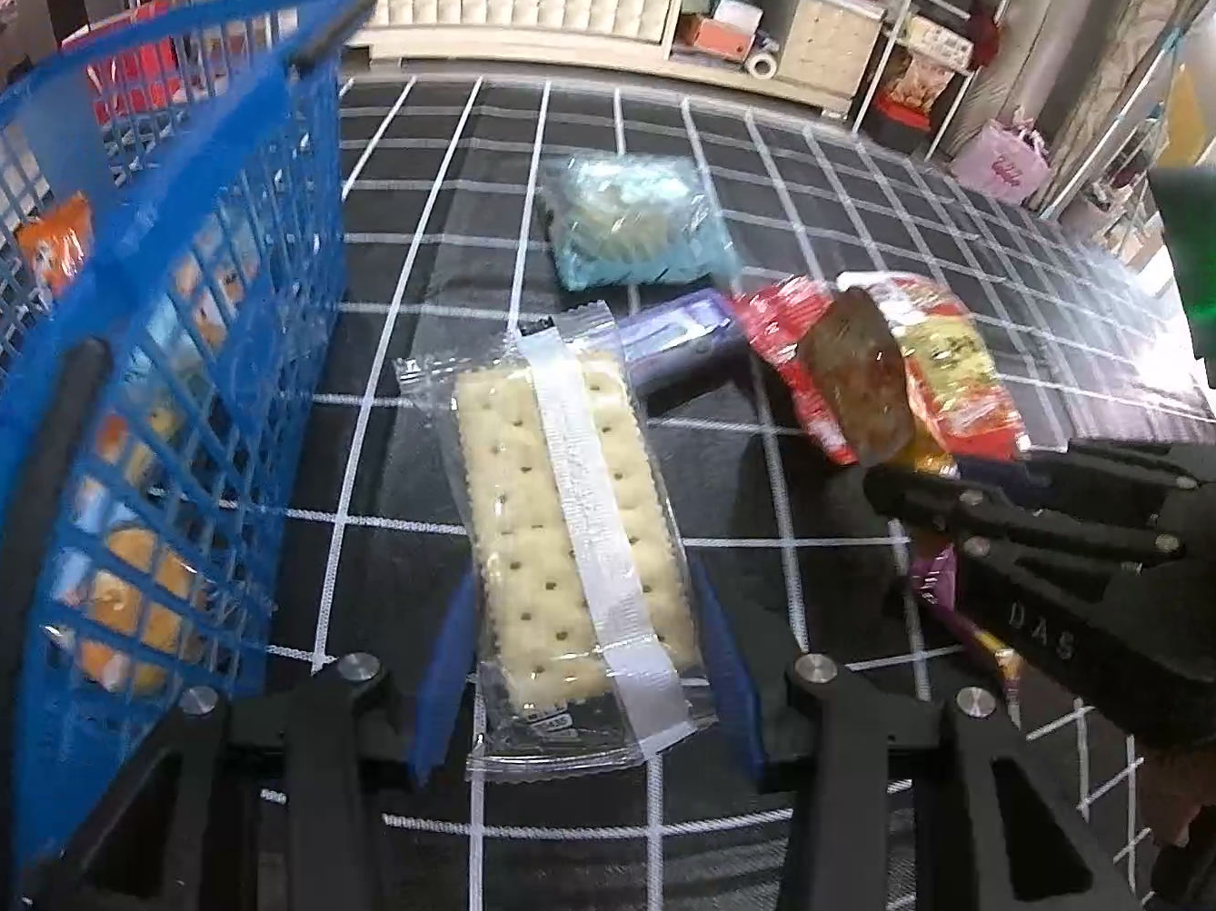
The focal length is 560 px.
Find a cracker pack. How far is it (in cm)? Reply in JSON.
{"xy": [576, 524], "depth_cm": 11.6}
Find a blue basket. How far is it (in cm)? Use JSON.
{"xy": [149, 315], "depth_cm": 6.2}
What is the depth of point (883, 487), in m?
0.161
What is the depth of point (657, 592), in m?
0.112
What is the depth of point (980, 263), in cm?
31.7
